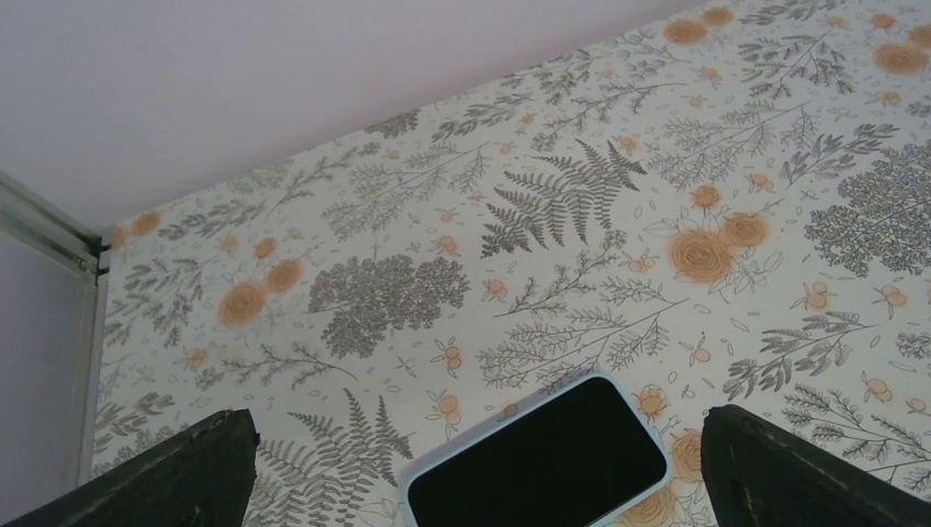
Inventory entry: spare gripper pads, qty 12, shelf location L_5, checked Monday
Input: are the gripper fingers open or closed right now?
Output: They're open, with a wide gap between them.
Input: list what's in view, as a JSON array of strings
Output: ["black-faced item with pale blue rim", "floral-patterned surface", "plain pale wall", "light-coloured frame at left", "two dark gripper fingers"]
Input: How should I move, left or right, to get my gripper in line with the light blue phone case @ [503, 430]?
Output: right
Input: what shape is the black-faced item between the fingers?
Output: It's a rectangle with rounded corners.
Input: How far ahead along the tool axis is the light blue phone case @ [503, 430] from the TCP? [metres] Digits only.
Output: 0.154
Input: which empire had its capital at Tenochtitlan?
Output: The Aztec Empire
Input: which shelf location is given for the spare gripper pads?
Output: The shelf location is L_5.
